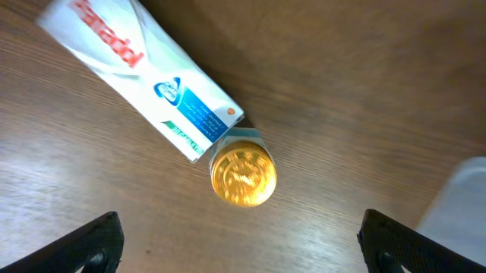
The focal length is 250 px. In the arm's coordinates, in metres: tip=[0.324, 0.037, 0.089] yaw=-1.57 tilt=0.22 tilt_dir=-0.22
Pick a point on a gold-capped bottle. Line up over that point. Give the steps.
Gold-capped bottle: pixel (241, 165)
Going straight down, the gripper lands at: (238, 174)
Offset right in the picture ≈ 0.002 m
Offset up in the picture ≈ 0.006 m
Picture right, in the arm's axes = (cos(yaw), sin(yaw)) = (cos(-1.57), sin(-1.57)) = (0.001, -1.000)
Picture up, in the arm's axes = (-sin(yaw), cos(yaw)) = (1.000, 0.001)
Move = offset right × picture right + offset up × picture up = 0.002 × (0.001, -1.000) + 0.006 × (1.000, 0.001) = (0.006, -0.002) m
New position = tip + move = (0.324, 0.037) + (0.006, -0.002) = (0.330, 0.035) m
Distance to move = √(0.006² + (-0.002)²) = 0.006 m
Already lined up (within 0.02 m)? 0.006 < 0.02, so yes
